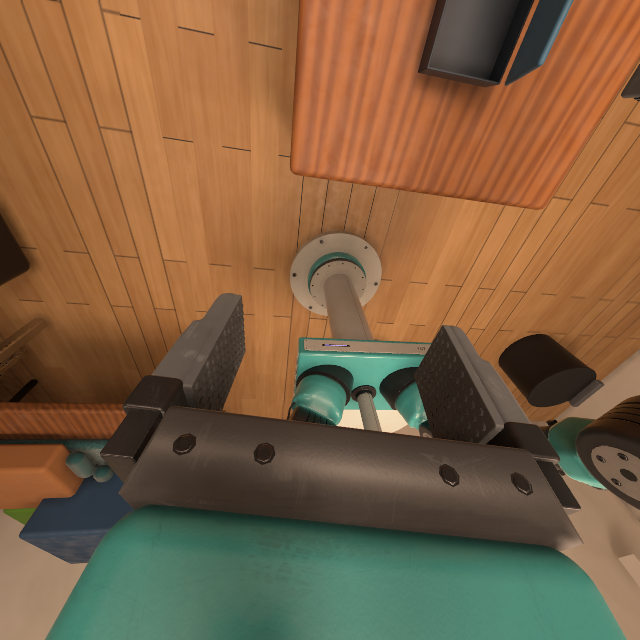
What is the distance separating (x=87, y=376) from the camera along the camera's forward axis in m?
1.867

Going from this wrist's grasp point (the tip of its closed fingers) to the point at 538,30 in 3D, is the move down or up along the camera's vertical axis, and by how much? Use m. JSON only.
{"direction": "up", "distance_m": 0.388}

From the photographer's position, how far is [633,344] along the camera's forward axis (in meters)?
2.138

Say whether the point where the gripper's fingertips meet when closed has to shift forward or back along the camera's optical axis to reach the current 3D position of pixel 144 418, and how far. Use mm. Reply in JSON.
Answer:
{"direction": "back", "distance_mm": 64}

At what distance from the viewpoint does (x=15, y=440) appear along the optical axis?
44.52 inches

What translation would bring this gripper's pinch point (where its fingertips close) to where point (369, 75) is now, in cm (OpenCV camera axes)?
(7.5, -42.3, 29.8)

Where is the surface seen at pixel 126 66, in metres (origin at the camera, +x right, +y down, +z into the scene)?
(-0.714, -0.935, 0.936)

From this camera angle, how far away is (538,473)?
6.3cm

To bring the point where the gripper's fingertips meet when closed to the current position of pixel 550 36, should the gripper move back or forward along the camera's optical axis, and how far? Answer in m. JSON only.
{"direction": "forward", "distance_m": 0.164}

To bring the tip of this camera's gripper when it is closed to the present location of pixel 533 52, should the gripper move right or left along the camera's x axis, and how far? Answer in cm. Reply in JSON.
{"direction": "right", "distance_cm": 26.7}

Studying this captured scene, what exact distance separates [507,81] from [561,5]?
0.381 feet

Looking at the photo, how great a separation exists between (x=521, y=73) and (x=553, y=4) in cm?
6.0

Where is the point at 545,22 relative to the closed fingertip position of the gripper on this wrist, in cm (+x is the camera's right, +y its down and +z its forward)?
(27.3, -38.1, 18.6)

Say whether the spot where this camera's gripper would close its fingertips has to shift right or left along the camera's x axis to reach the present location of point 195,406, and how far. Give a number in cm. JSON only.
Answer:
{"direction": "left", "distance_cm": 4.9}

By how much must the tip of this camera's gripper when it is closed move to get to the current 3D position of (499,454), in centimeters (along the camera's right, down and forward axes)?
(3.7, 2.5, -6.6)

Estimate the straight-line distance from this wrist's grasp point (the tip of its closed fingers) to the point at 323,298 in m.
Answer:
1.327

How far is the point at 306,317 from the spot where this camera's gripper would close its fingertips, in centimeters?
157.0

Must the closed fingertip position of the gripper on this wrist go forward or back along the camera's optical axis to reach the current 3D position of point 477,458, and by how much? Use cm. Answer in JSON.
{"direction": "back", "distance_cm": 6.7}

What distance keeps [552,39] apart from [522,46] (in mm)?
115

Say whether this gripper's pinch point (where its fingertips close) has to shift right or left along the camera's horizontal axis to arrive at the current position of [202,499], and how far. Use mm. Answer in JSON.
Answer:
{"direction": "left", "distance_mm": 31}
